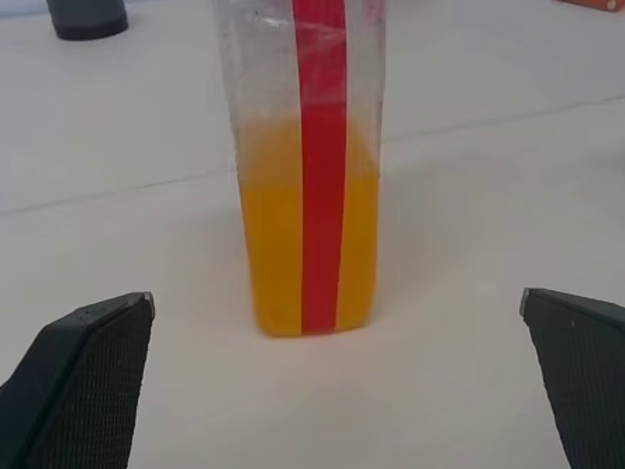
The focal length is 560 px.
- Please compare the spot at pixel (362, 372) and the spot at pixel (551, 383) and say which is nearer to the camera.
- The spot at pixel (551, 383)
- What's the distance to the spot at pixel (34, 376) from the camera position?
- ~7 cm
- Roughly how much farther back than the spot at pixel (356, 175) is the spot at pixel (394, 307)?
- ~4 cm
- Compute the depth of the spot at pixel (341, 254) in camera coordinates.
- ~17 cm
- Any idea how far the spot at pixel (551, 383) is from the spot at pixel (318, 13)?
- ~9 cm
